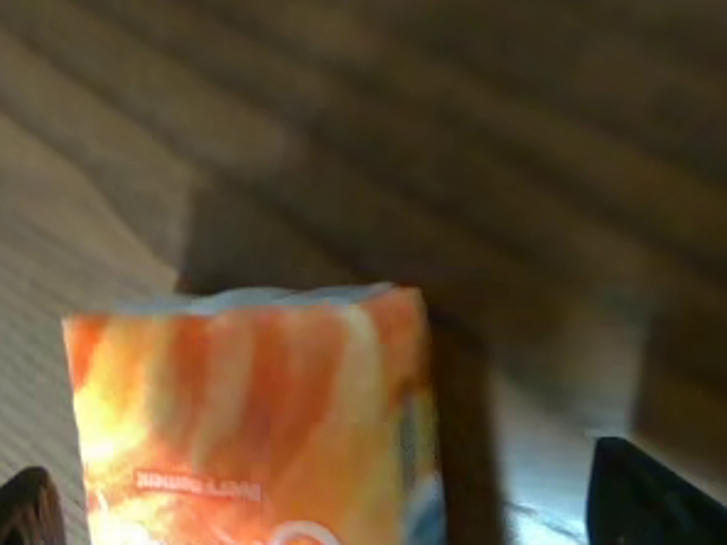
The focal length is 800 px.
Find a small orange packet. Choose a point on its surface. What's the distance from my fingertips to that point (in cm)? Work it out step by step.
Where the fingertips would meet: at (300, 525), depth ≈ 9.5 cm
Small orange packet: at (251, 391), depth ≈ 10.0 cm
Forward = object depth − fingertip depth = 10.0 − 9.5 = 0.5 cm
Right of the fingertips ≈ -0.6 cm
Down from the fingertips ≈ -1.5 cm
Straight-line distance = √(forward² + right² + down²) = √(0.5² + (-0.6)² + (-1.5)²) = 1.7 cm
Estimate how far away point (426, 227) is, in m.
0.12
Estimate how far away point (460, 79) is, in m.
0.11
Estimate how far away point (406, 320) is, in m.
0.11
